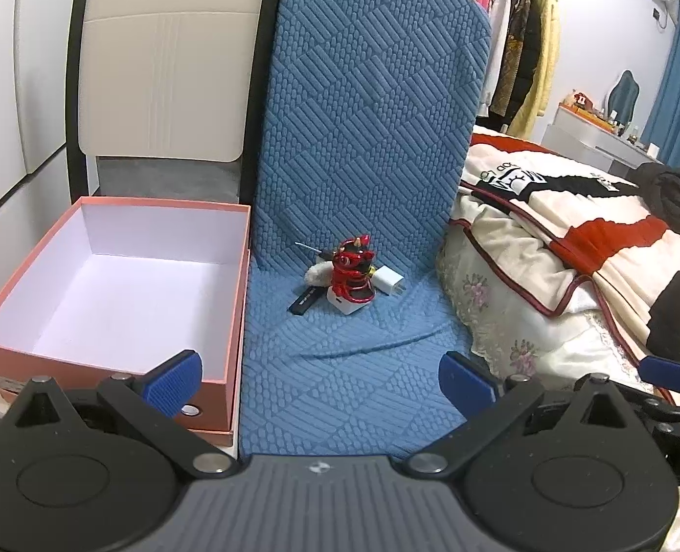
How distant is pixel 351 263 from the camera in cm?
56.6

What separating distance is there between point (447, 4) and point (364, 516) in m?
0.691

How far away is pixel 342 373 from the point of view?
20.11 inches

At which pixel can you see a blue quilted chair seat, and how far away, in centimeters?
(347, 378), 50.6 centimeters

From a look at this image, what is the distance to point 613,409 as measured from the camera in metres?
0.072

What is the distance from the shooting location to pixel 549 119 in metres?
2.085

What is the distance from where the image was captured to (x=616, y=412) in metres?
0.071

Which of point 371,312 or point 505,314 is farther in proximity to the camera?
point 371,312

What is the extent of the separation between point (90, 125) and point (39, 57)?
23.4 centimetres

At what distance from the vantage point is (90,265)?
1.859 feet

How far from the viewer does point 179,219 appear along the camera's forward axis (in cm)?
58.4

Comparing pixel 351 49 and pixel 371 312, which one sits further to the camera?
pixel 371 312

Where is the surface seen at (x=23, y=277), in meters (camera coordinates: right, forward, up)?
(-0.428, 0.360, -0.005)

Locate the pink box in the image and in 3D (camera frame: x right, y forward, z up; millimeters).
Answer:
(112, 275), at (-405, 564, -1)

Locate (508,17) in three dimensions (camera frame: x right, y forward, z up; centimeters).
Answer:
(80.8, 126.2, 119.9)

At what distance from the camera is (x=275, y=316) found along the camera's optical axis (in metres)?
0.581

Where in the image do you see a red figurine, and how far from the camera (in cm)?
(352,270), 57.2 cm

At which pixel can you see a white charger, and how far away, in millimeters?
(388,280), 668 millimeters

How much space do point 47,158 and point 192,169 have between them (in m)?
0.389

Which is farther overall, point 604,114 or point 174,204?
point 604,114

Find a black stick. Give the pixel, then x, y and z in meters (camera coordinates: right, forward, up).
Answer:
(305,299), at (-0.057, 0.606, -0.040)

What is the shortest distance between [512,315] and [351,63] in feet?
1.548
